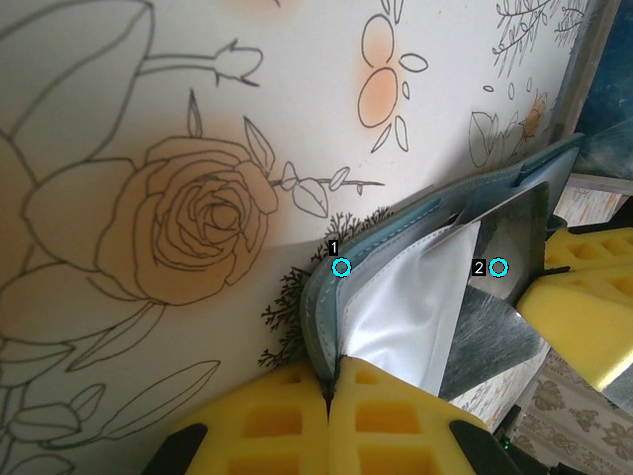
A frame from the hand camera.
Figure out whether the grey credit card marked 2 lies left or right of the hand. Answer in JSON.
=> {"value": "right"}
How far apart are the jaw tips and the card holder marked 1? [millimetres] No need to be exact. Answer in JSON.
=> {"value_mm": 31}
